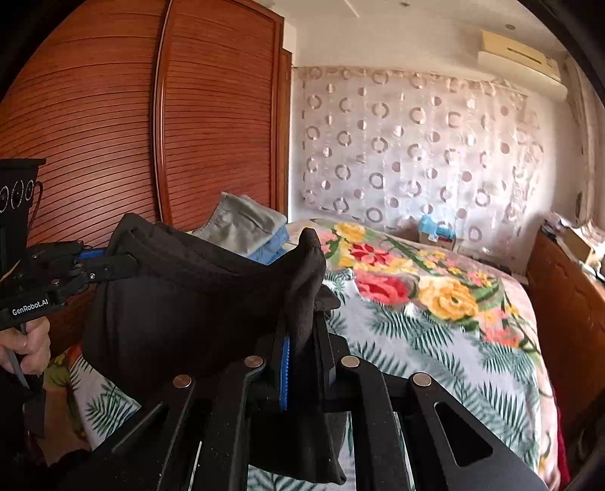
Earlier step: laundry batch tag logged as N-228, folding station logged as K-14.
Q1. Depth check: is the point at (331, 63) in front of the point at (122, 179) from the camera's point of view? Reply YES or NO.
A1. NO

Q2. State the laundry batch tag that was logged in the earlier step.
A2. The laundry batch tag was logged as N-228.

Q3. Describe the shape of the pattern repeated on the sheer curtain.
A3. The pattern is made of round rings.

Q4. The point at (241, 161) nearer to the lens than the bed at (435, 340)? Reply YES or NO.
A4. NO

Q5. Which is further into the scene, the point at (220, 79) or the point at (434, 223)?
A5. the point at (434, 223)

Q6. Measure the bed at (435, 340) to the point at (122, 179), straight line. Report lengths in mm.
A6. ~969 mm

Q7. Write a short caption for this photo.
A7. Gripper holding dark cloth in a bedroom

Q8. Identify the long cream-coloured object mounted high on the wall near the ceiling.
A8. It is a wall-mounted air conditioner.

